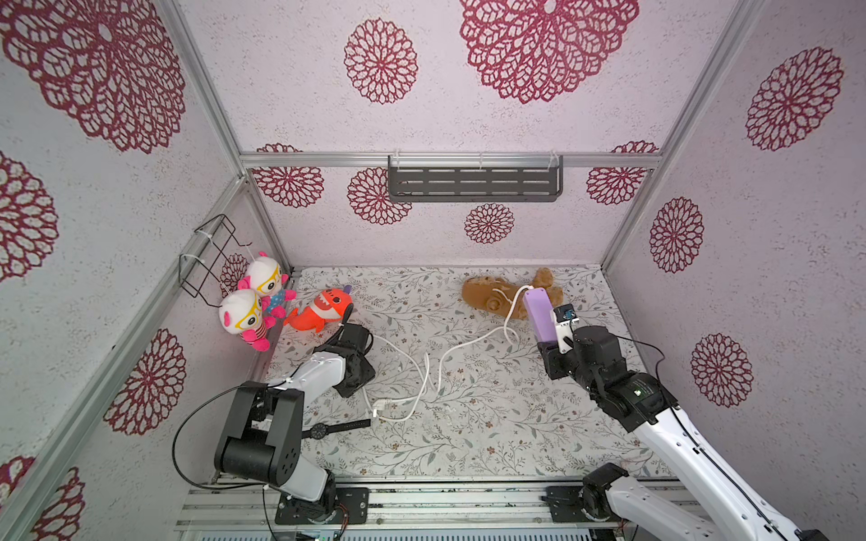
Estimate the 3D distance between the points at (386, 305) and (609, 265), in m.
0.83
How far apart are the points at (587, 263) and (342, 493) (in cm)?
111.3
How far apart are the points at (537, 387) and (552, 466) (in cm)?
20.3
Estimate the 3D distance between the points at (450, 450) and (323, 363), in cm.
42.6
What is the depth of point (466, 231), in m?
1.18
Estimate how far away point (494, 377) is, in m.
0.96
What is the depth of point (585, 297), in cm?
115.6
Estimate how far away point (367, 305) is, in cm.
112.9
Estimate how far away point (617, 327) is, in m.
1.08
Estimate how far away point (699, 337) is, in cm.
85.4
